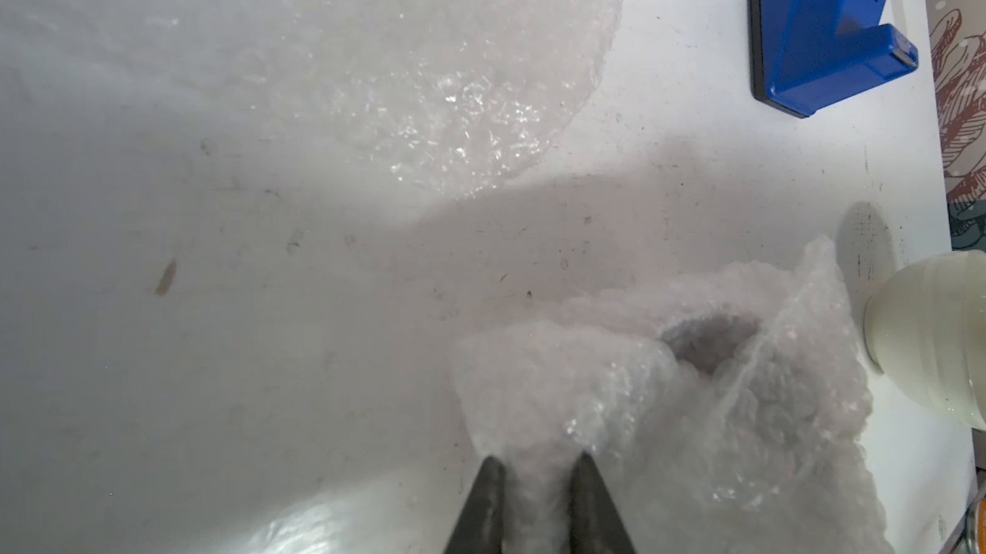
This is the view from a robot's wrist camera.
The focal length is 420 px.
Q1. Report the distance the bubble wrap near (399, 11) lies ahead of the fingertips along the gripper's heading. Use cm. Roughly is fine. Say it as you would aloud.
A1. nine centimetres

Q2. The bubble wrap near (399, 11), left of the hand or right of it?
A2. left

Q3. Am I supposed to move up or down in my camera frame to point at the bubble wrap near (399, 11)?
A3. up

